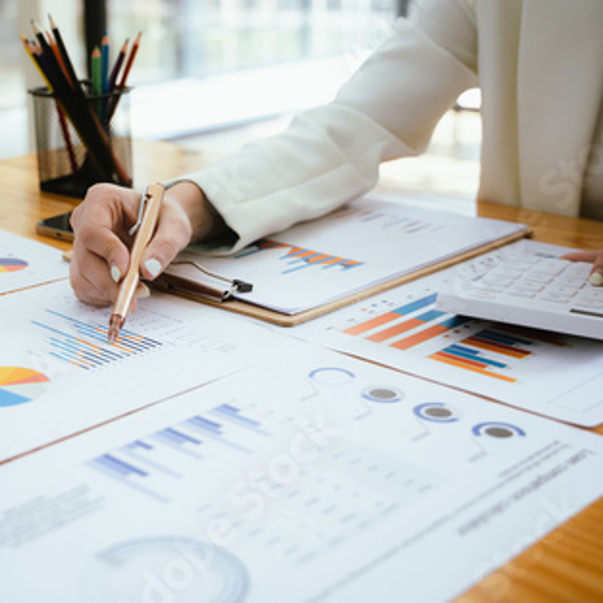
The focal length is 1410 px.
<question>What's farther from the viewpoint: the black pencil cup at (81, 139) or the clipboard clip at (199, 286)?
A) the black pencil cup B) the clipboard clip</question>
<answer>A)</answer>
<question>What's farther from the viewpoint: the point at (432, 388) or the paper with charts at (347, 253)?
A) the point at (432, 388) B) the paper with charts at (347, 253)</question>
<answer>B)</answer>
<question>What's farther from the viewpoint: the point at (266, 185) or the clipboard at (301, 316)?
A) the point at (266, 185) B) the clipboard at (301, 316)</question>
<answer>A)</answer>
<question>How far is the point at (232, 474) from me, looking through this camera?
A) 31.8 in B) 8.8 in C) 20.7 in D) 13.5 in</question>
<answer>A)</answer>
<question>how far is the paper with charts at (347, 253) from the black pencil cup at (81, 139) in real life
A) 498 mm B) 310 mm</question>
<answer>B)</answer>
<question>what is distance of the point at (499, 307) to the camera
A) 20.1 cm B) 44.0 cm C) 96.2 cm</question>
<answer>C)</answer>
